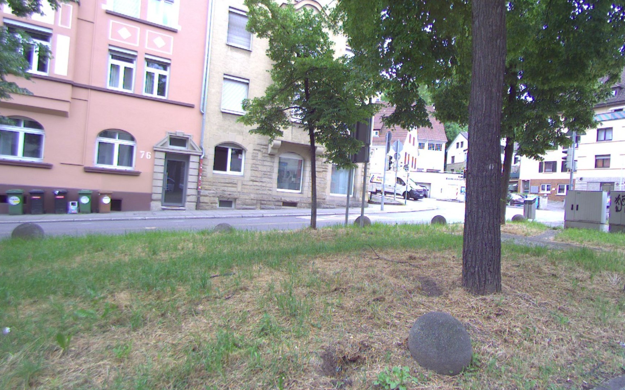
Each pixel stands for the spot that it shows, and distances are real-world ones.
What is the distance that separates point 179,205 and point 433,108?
13.1 metres

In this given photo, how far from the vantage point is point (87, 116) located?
14888 millimetres

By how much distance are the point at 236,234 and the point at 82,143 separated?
1261 centimetres

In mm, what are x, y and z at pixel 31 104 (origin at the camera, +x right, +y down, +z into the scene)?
(-10805, -3379, 14014)

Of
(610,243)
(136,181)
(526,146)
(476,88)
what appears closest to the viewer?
(476,88)

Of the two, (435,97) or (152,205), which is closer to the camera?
(435,97)

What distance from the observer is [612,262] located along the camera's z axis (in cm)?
557

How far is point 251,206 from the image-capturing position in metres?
17.4

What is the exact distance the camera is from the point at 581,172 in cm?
4142

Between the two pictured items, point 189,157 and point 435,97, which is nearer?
point 435,97

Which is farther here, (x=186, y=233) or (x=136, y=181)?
(x=136, y=181)

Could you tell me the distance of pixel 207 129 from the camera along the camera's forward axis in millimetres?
17165

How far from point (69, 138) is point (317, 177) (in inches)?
454

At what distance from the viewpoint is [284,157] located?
1995 centimetres

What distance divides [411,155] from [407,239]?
5014cm

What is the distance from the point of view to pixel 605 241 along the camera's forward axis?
7.29 meters

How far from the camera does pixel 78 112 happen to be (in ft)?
48.2

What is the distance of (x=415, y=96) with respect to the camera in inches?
229

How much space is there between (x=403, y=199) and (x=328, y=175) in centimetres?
985

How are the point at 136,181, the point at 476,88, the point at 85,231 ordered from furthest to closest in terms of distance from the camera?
1. the point at 136,181
2. the point at 85,231
3. the point at 476,88

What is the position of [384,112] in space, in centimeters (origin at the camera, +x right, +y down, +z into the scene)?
(128, -141, 620)

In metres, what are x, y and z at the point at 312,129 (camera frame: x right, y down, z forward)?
(0.02, -1.59, 8.95)

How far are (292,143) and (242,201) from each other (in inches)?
162
